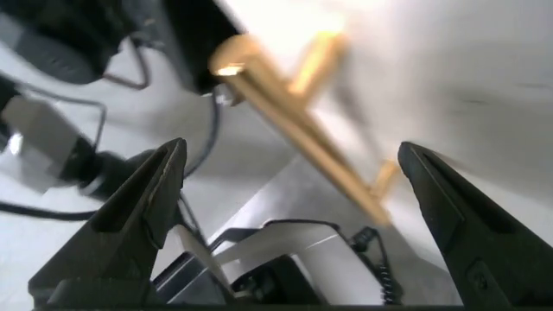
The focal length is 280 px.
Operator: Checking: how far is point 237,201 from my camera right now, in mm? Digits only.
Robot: 916
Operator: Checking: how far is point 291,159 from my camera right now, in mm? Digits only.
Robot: 936
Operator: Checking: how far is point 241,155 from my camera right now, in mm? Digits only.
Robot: 816
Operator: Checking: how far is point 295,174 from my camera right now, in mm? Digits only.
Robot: 916
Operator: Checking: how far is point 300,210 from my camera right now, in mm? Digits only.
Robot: 853
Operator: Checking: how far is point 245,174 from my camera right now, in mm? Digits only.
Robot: 854
